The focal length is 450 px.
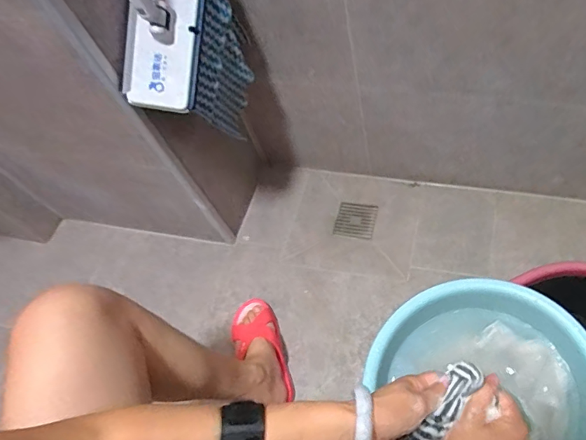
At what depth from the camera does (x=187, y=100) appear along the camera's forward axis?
28.84 inches

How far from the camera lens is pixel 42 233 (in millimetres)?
1181

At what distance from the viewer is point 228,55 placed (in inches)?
32.10

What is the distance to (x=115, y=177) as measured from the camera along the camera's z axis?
0.992 metres

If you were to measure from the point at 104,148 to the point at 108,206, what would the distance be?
0.232 metres

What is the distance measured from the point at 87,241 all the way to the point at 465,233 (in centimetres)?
91.7

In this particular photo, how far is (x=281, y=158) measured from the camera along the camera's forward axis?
1.175 meters

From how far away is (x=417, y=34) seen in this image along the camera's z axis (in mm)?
751

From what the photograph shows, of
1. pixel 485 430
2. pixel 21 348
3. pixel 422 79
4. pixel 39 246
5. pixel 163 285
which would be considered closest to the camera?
pixel 485 430

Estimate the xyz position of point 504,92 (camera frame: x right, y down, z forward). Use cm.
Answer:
(38.9, -23.3, 78.3)

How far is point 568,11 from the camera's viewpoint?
24.51 inches

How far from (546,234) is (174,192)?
80.5 cm

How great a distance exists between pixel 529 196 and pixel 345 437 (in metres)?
0.816

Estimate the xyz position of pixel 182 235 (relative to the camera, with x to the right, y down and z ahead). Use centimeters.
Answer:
(-25.3, 4.2, 111.8)

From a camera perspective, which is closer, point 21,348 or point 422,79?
point 21,348

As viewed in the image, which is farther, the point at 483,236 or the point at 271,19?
the point at 483,236

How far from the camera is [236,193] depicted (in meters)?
1.061

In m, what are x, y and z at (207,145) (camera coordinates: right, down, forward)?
(-0.156, -0.140, 0.910)

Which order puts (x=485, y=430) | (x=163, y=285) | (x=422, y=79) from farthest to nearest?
(x=163, y=285)
(x=422, y=79)
(x=485, y=430)

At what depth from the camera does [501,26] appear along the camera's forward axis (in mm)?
682

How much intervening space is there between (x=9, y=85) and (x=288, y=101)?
0.470 meters

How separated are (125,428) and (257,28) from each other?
0.729 metres

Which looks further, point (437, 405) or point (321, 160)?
point (321, 160)
